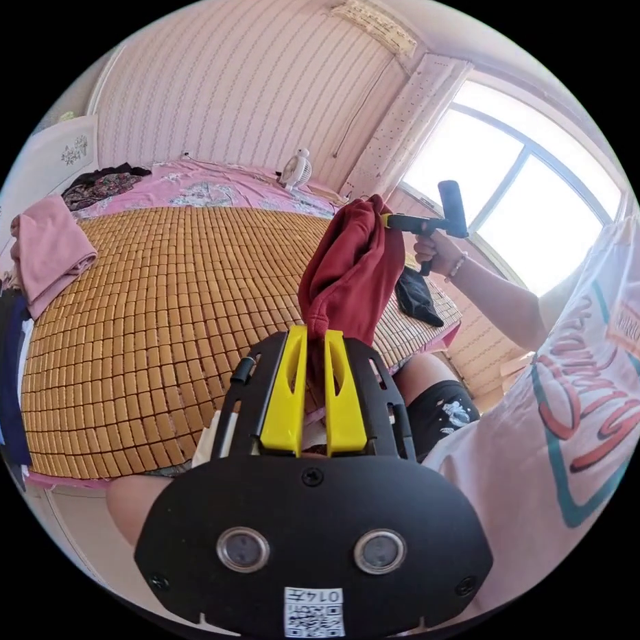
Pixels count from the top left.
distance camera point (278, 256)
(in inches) about 23 in
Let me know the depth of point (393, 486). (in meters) about 0.04 m
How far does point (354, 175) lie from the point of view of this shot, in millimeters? about 1782 mm
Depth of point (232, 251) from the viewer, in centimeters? about 52 cm
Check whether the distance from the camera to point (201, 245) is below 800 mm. yes
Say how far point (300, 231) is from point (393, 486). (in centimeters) about 85 cm
